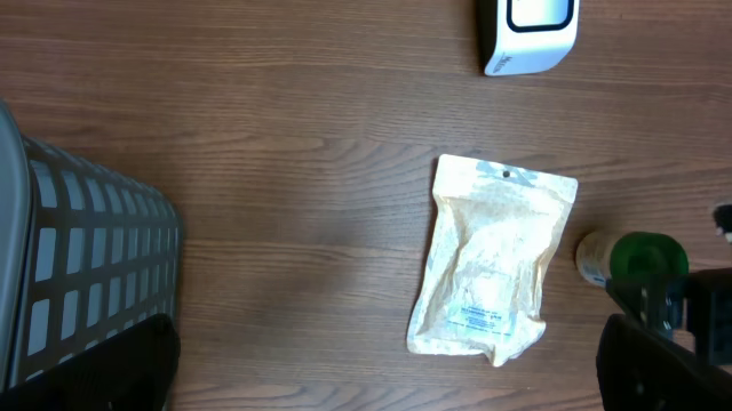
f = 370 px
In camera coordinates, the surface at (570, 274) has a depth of 448 mm.
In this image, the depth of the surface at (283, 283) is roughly 425 mm.
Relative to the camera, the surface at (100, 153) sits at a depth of 417 mm.
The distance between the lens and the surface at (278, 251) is 426 mm.
